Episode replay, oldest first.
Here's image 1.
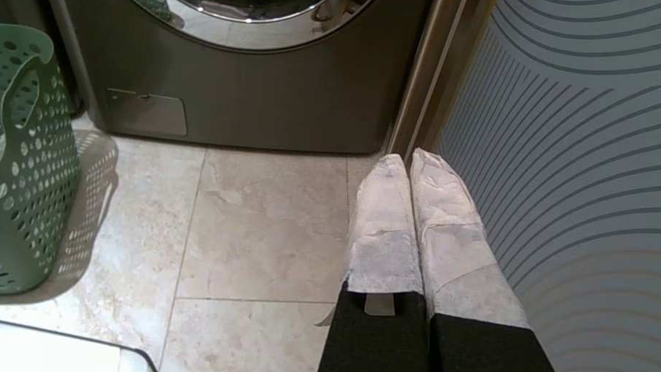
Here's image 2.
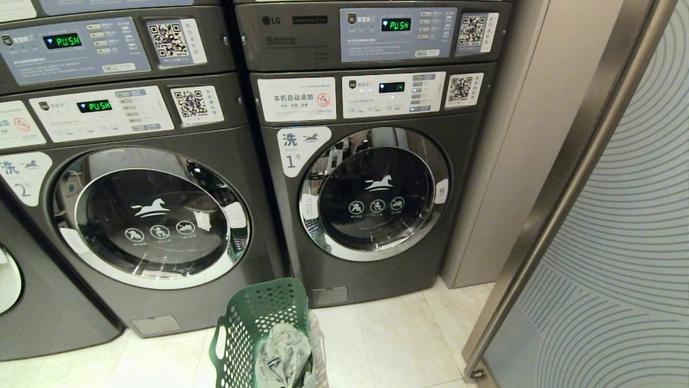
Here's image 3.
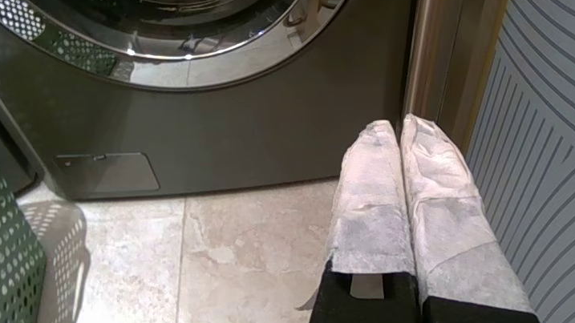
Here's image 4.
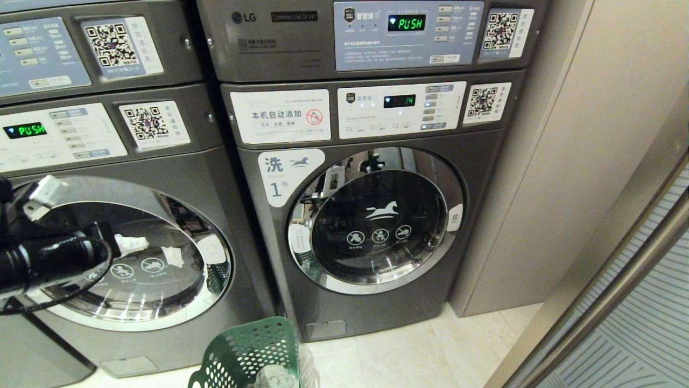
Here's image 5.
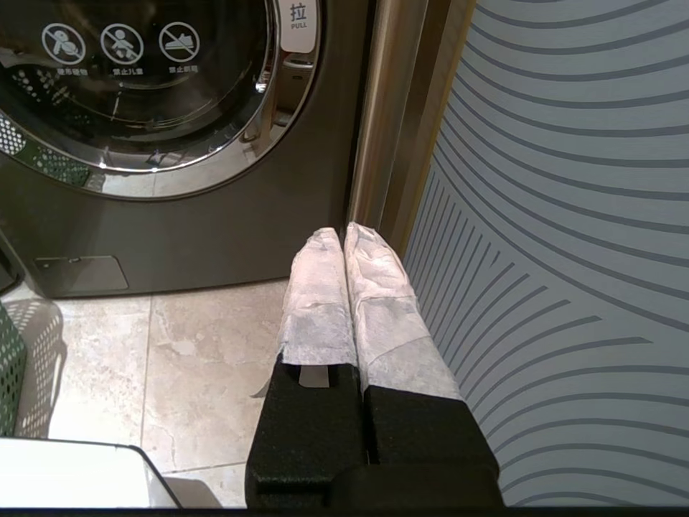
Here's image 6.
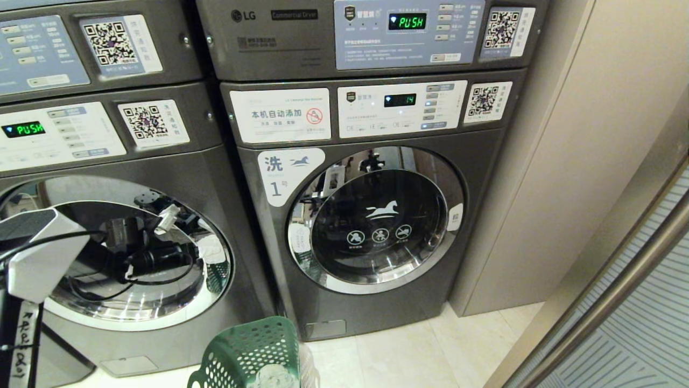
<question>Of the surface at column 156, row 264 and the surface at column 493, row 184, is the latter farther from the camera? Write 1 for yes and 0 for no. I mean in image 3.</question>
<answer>0</answer>
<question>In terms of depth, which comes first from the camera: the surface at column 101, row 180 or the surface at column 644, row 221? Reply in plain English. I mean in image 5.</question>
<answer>The surface at column 644, row 221.</answer>
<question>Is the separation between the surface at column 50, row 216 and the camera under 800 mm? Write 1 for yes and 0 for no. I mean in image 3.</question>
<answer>0</answer>
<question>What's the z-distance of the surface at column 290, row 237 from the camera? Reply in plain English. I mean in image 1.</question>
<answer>It's about 1019 mm away.</answer>
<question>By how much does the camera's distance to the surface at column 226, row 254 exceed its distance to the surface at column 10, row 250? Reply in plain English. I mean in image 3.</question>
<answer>Estimated 151 mm.</answer>
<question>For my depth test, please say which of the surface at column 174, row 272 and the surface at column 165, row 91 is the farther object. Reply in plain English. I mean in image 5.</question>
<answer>the surface at column 174, row 272</answer>
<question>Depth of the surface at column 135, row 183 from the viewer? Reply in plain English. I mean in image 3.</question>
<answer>Its depth is about 1025 mm.</answer>
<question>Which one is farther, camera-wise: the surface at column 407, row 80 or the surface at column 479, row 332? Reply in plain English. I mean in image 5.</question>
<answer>The surface at column 479, row 332 sits farther back.</answer>
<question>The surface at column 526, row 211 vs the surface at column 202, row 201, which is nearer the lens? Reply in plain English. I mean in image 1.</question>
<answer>The surface at column 526, row 211.</answer>
